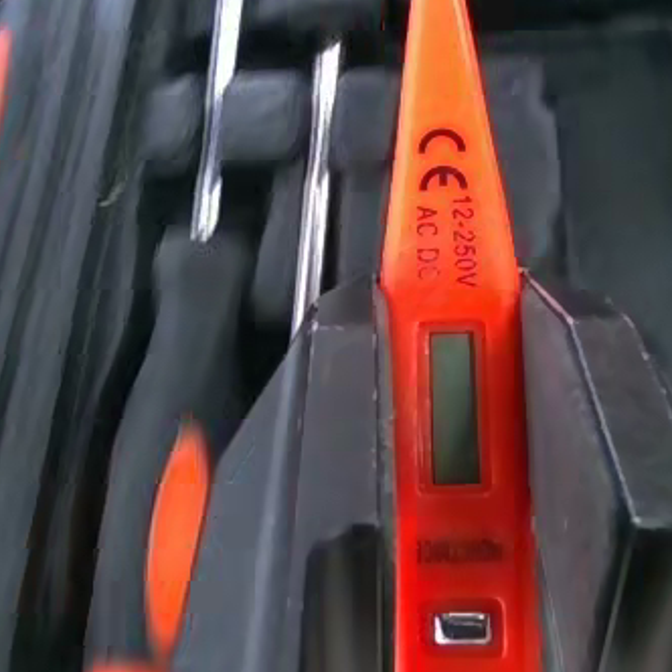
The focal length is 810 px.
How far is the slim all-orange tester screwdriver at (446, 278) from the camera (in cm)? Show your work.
Actual size ≈ 1.6 cm
Opposite edges: (379, 282), (521, 274)
Size in pixels = sqrt((521 - 379)^2 + (282 - 274)^2) = 142 px
Distance from the camera = focal length * actual size / size in pixels = 810 * 1.6 / 142 = 9.1 cm
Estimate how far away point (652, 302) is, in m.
0.150
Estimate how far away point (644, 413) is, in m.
0.067
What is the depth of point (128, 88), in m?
0.168
